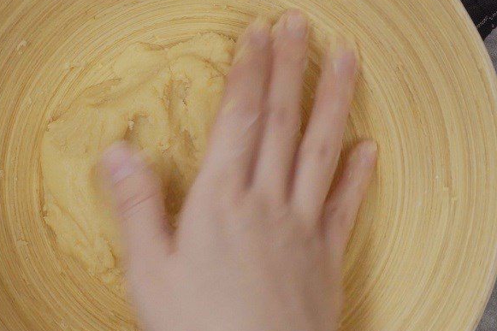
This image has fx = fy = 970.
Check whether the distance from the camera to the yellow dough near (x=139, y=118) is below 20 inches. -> yes
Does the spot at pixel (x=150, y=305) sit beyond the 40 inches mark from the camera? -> no
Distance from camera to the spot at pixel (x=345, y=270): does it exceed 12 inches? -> yes
